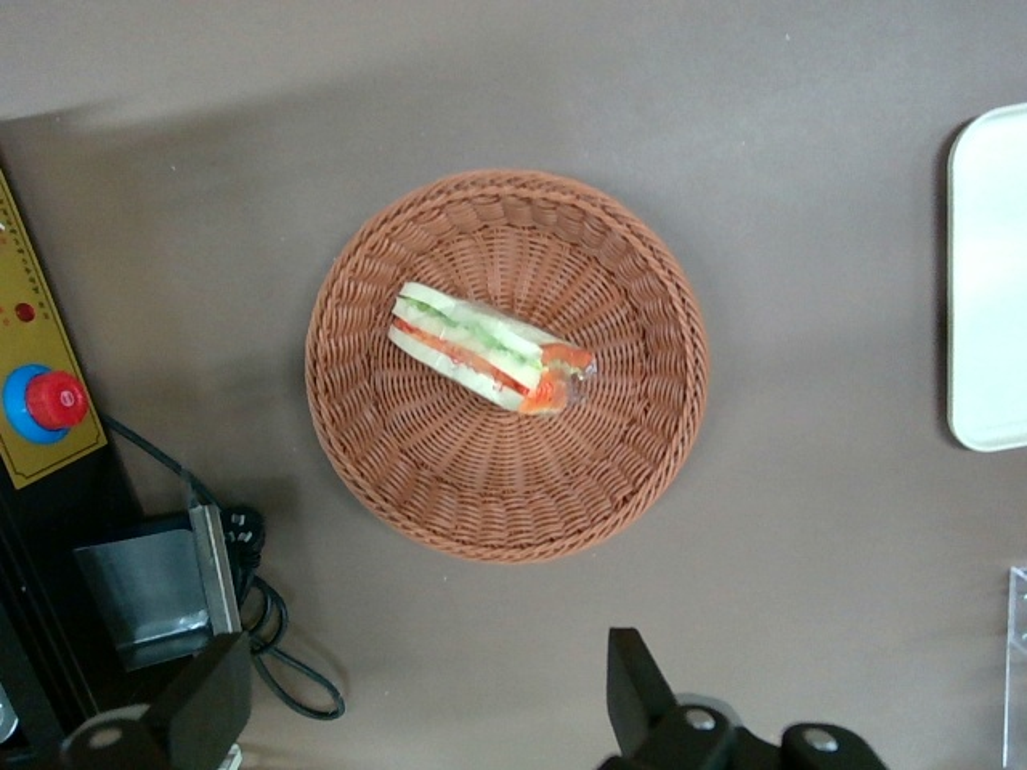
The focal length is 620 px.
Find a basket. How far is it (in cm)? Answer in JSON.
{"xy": [483, 482], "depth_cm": 50.2}
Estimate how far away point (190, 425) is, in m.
0.515
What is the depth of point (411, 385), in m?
0.494
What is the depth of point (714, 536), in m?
0.536
